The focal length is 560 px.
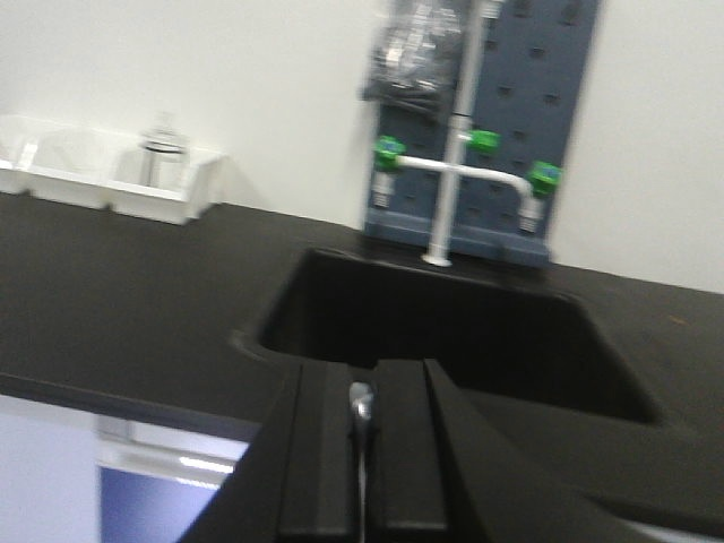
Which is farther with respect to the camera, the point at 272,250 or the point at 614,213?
the point at 614,213

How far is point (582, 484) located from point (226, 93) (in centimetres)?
97.4

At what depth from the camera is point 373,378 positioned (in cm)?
11.4

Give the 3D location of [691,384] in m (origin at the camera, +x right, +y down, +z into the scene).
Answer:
(0.441, 0.174, 0.751)

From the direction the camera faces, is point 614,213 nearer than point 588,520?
No

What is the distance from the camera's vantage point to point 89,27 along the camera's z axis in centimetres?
115.1

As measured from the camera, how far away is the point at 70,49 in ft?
3.830

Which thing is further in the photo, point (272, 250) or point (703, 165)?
point (703, 165)

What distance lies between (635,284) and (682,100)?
372 millimetres

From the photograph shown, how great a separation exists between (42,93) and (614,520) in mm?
1390

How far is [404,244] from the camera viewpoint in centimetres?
113.3

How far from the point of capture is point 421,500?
0.083 m

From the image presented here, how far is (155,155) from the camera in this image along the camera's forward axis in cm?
105.6

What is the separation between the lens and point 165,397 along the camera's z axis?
1.859ft

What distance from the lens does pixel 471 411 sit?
0.335 ft

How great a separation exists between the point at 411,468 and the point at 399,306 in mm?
947

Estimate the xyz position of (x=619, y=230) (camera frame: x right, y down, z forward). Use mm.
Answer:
(544, -50, 1186)

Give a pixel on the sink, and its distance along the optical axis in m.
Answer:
(453,328), 1.033 m
